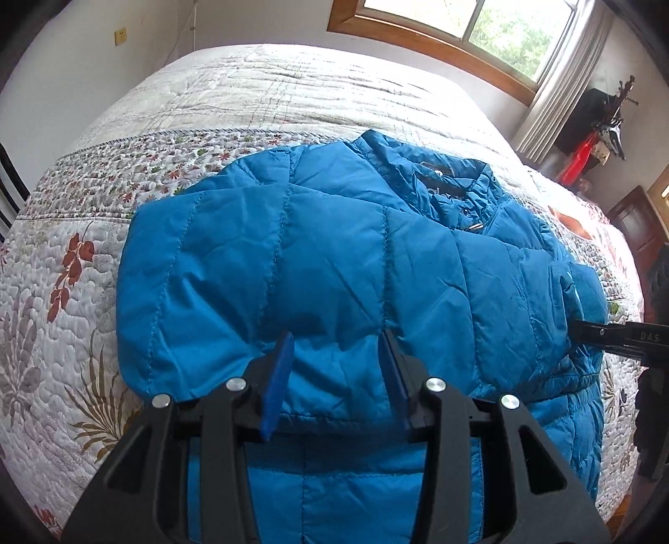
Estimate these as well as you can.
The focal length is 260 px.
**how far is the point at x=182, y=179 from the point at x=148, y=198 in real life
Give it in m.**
0.042 meters.

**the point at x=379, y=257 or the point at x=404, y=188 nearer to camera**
The point at x=379, y=257.

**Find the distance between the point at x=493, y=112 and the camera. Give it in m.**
1.280 meters.

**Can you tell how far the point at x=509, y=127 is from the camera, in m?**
1.342 meters.

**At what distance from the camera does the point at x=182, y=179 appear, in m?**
0.222 meters.

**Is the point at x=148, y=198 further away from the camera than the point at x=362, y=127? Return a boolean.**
False

